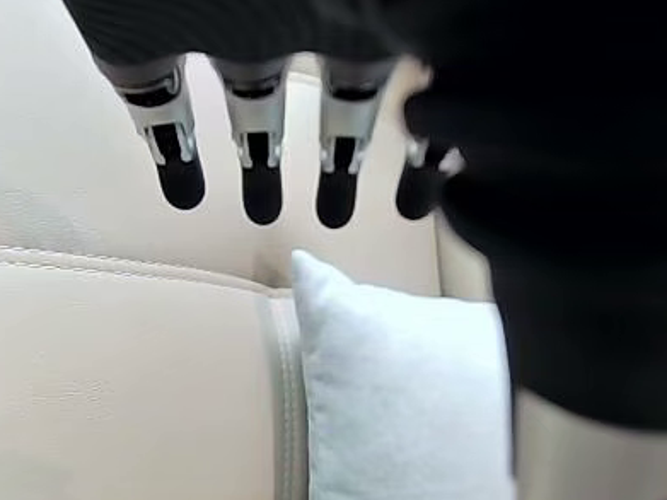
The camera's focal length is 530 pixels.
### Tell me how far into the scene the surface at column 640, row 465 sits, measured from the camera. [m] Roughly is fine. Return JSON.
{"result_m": 0.06}

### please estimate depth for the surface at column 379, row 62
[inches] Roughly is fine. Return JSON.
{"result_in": 3}

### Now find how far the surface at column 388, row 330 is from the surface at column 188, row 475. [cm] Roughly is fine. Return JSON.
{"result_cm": 17}

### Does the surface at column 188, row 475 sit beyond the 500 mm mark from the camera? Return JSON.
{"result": false}

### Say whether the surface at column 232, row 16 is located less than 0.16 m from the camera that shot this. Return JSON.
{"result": true}

